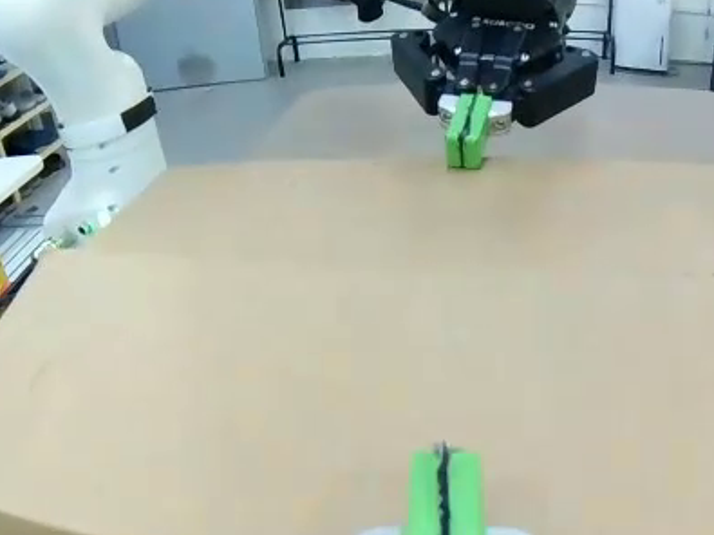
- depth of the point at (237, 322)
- 22.6 cm
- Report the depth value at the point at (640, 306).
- 21.8 cm
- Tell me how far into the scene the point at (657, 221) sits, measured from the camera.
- 27.4 cm
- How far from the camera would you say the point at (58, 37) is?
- 56.0 cm
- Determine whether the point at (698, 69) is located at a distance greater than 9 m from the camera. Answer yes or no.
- No
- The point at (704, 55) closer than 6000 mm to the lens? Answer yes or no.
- Yes
